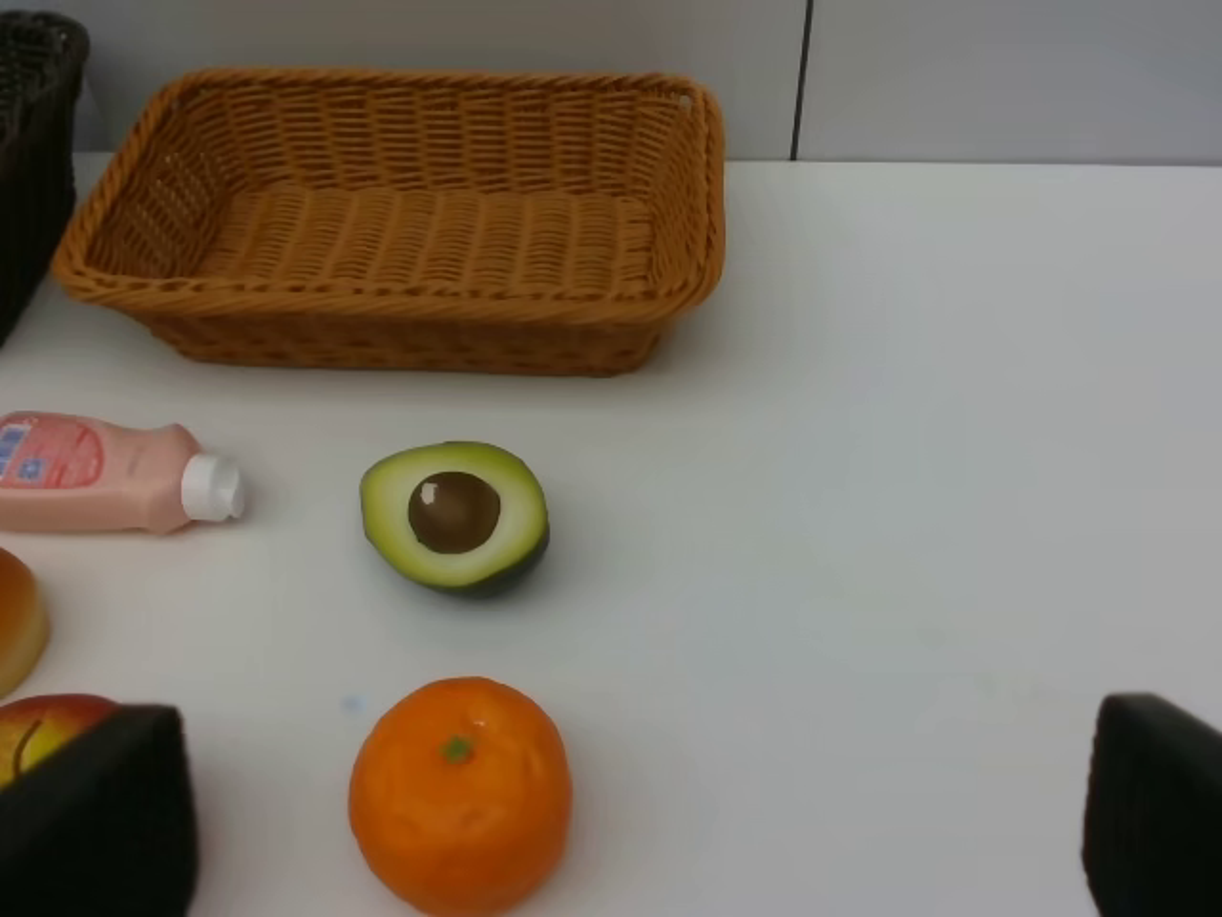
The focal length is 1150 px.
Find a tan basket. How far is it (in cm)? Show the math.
Location: (382, 341)
Endpoints: (78, 215), (725, 227)
Size in the image = √((725 - 78)² + (227 - 215)²) = 647 px
True size ≈ 29.4 cm
Depth = focal length · true size / size in the image = 1150 · 29.4 / 647 = 52.3 cm
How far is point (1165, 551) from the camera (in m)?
0.47
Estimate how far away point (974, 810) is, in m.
0.40
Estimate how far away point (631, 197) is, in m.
0.63
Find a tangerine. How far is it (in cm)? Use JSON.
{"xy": [459, 793], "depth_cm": 35.0}
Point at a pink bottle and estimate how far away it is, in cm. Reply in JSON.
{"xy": [96, 472], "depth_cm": 47.5}
